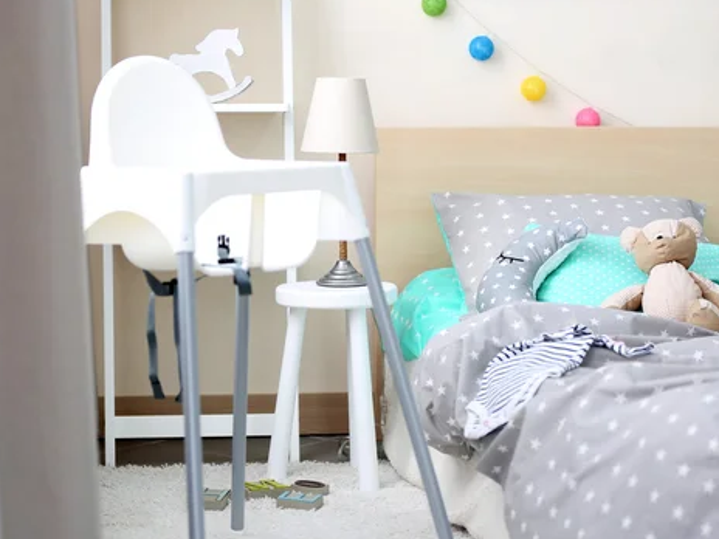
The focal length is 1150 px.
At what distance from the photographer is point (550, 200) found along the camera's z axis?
292 centimetres

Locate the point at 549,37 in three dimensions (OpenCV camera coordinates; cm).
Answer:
(53, -65, 323)

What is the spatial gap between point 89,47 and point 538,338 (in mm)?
1652

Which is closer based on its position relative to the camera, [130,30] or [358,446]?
[358,446]

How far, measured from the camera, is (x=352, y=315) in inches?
106

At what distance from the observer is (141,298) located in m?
3.19

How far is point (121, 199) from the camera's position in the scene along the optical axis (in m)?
1.53

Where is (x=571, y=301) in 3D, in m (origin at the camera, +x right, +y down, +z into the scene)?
(0.46, 0.07, 2.55)

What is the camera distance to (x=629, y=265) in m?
2.63

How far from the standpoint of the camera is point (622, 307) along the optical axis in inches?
95.4

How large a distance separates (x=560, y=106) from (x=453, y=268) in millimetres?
587

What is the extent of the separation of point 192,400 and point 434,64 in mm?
1976

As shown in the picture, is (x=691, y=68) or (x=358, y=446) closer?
(x=358, y=446)

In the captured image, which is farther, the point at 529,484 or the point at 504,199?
the point at 504,199

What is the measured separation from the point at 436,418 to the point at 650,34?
1.58 meters

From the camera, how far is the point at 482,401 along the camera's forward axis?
6.62 feet

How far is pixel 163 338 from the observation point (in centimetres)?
322

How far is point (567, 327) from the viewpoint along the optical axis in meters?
2.17

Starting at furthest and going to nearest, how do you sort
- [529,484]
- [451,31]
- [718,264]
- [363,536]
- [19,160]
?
1. [451,31]
2. [718,264]
3. [363,536]
4. [529,484]
5. [19,160]

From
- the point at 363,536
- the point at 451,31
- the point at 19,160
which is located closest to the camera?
the point at 19,160

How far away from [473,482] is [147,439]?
4.05 feet

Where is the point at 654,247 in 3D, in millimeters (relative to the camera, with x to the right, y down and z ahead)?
(629, -48, 2473)

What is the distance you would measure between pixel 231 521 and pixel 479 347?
597mm
